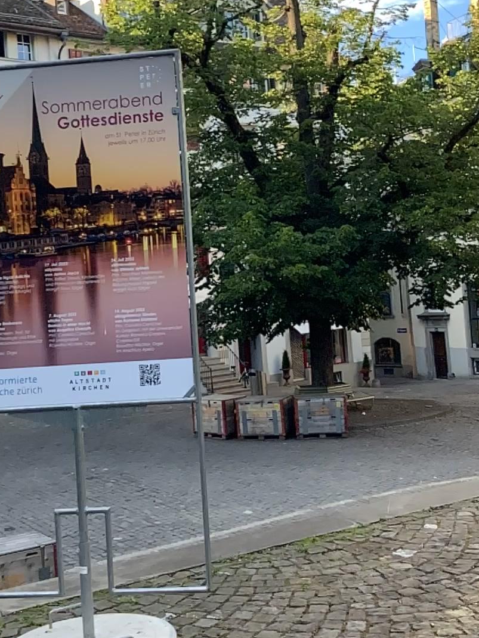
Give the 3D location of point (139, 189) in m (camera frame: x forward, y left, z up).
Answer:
(3.60, 0.38, 0.49)

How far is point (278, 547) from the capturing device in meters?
4.86

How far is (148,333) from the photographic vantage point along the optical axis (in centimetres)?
363

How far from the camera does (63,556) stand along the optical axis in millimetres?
4732

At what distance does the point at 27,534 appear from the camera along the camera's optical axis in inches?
200

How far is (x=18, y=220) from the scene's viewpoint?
144 inches

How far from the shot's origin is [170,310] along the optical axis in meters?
3.61

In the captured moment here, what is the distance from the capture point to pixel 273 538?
4.91m

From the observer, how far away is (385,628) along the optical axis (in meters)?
3.75

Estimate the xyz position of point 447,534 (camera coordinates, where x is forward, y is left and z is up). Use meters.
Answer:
(4.90, -1.06, -1.09)

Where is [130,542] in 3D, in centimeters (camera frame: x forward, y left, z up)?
(482, 53, -109)

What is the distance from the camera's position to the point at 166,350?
361cm

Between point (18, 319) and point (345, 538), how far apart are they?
7.07 feet
